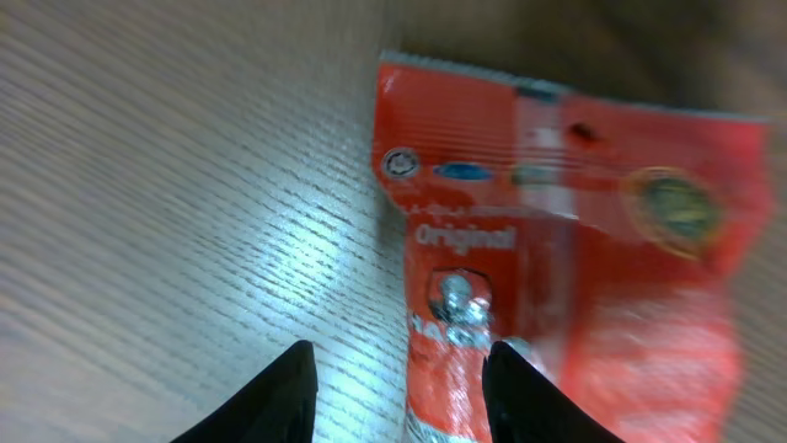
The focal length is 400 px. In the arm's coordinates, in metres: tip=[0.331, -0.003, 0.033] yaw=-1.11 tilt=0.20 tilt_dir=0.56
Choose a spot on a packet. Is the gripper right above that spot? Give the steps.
Packet: pixel (585, 202)
Where the gripper would land: (396, 286)
Offset right in the picture ≈ 0.049 m
Offset up in the picture ≈ 0.036 m
Picture right, in the arm's axes = (cos(yaw), sin(yaw)) = (cos(-1.11), sin(-1.11)) = (0.445, -0.896)
Picture up, in the arm's axes = (-sin(yaw), cos(yaw)) = (0.896, 0.445)
Move = offset right * picture right + offset up * picture up = 0.049 * (0.445, -0.896) + 0.036 * (0.896, 0.445) = (0.054, -0.028) m
Goal = tip + move = (0.331, -0.003) + (0.054, -0.028) = (0.385, -0.031) m
Length of the move = sqrt(0.054^2 + (-0.028)^2) = 0.061 m
Lined up (within 0.02 m)? 0.061 >= 0.02, so no
